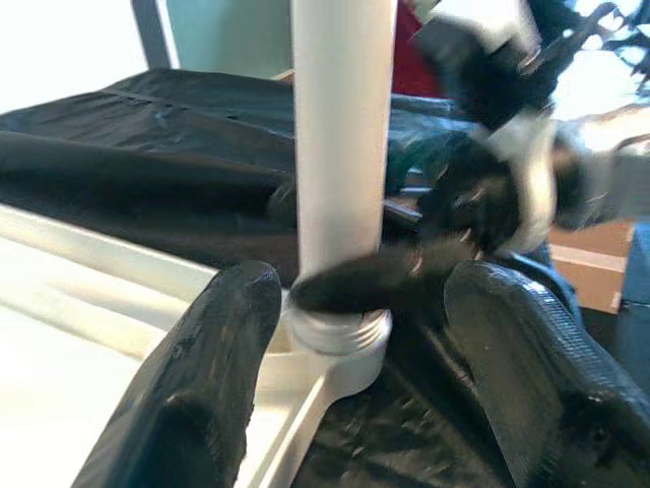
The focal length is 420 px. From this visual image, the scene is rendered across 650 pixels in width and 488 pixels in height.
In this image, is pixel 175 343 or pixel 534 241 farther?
pixel 534 241

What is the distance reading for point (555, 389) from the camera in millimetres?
61

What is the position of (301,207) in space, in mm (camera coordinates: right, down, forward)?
(-14, -15, 183)

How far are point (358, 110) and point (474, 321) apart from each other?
95 mm

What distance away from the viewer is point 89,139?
465mm

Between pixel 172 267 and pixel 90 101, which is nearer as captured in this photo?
pixel 172 267

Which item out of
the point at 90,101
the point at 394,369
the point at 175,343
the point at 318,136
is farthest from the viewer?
the point at 90,101

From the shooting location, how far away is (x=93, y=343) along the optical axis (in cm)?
21.9

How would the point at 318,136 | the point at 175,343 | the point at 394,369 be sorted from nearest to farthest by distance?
the point at 175,343 < the point at 318,136 < the point at 394,369

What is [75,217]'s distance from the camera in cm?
32.9

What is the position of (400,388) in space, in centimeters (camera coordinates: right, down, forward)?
(3.5, 7.6, 21.3)

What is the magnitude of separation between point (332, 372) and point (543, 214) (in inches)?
4.83

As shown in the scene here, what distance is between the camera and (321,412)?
19.6 cm

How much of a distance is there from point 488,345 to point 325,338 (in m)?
0.11

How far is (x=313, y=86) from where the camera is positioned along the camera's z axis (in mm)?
153

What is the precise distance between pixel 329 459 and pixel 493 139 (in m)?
0.16

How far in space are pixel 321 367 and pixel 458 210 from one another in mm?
96

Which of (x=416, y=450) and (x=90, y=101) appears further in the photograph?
(x=90, y=101)

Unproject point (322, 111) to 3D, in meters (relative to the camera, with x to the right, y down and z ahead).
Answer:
(-0.004, -0.048, 0.155)

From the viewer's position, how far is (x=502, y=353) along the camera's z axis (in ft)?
0.25

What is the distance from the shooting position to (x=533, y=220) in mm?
191

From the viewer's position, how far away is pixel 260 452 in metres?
0.18

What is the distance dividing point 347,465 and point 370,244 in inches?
3.91
